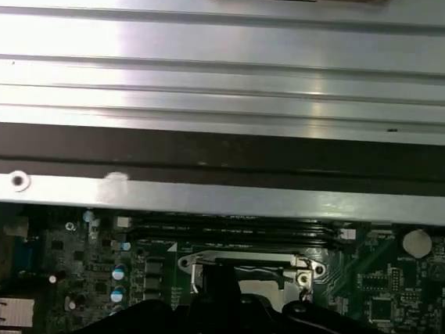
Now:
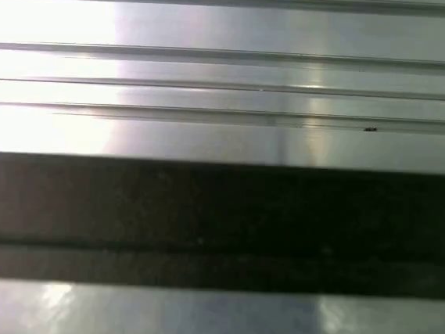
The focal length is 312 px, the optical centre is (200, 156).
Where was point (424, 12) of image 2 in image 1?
[437, 33]
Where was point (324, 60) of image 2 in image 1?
[352, 74]
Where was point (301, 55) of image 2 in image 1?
[332, 70]
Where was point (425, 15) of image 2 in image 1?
[438, 36]
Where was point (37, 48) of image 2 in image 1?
[107, 62]
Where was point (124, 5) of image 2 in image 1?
[183, 26]
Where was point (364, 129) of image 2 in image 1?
[387, 130]
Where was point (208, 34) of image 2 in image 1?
[254, 51]
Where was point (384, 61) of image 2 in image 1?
[403, 75]
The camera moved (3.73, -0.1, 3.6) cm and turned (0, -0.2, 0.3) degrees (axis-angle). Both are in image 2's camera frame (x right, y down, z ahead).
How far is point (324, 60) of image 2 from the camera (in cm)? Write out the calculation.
In image 1: (352, 74)
Lens distortion: small
With the camera's turn undone = (352, 74) rotated by (0, 0.2, -0.3) degrees = (353, 73)
Shift in x = 353 - 324 = 29 px
Pixels from centre = 353 - 200 = 153 px
Depth = (focal length * move right - pixels from centre * move ahead) / shift = (312 * 3.73 - 153 * 3.6) / 29 = (1163.76 - 550.8) / 29 = 612.96 / 29 = 21.1 cm
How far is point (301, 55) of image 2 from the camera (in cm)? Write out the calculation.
In image 1: (332, 70)
Lens distortion: small
With the camera's turn undone = (332, 70) rotated by (0, 0.2, -0.3) degrees = (333, 69)
Shift in x = 333 - 301 = 32 px
Pixels from centre = 333 - 200 = 133 px
Depth = (focal length * move right - pixels from centre * move ahead) / shift = (312 * 3.73 - 133 * 3.6) / 32 = (1163.76 - 478.8) / 32 = 684.96 / 32 = 21.4 cm
